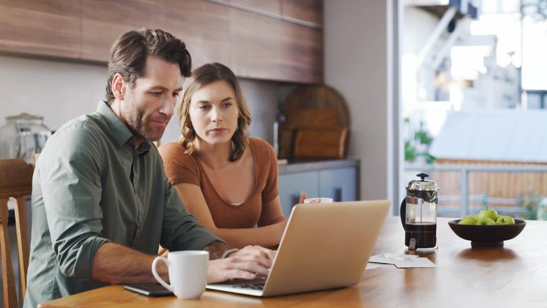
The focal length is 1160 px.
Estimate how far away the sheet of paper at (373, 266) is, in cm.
335.0
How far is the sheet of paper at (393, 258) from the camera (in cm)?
345.4
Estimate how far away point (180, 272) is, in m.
2.923
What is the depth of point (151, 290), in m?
3.003
